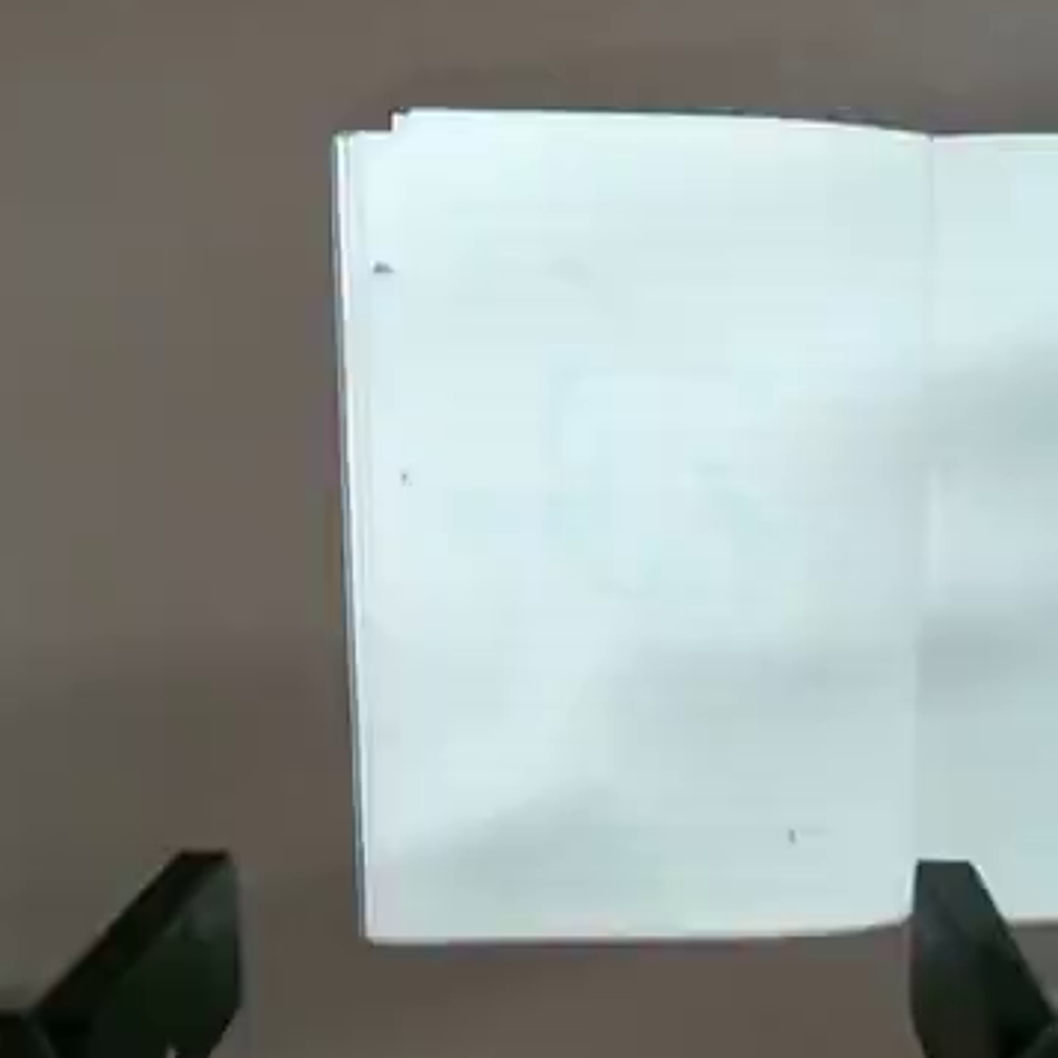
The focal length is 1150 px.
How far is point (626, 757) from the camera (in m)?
0.305
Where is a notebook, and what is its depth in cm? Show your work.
Pixel: (852, 502)
Edge pixels: (868, 128), (868, 926)
Apparent size = 926 - 128 = 798 px
True size: about 21.3 cm
Depth = focal length * true size / apparent size = 1150 * 21.3 / 798 = 30.7 cm
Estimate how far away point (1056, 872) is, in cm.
31.8
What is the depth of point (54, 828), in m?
0.299
